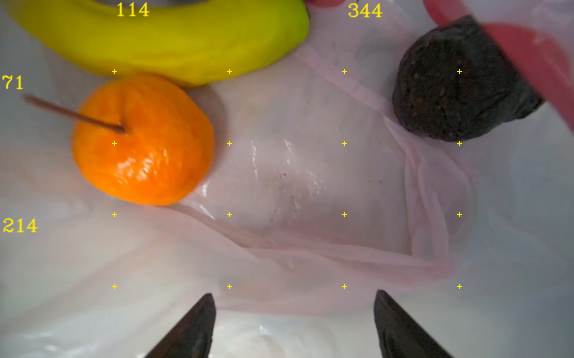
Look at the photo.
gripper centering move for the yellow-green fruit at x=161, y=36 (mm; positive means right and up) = [-64, +104]
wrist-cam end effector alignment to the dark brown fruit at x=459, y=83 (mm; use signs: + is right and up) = [+79, +85]
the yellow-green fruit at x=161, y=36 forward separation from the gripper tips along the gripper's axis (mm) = 56
